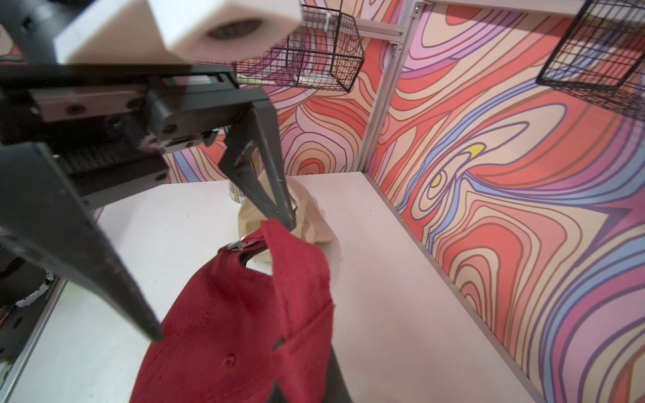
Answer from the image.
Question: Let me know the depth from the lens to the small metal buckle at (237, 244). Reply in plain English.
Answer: 15.4 centimetres or so.

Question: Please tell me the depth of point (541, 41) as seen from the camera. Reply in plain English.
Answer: About 35.7 centimetres from the camera.

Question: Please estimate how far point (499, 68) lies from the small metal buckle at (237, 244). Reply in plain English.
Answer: It comes to 53.6 centimetres.

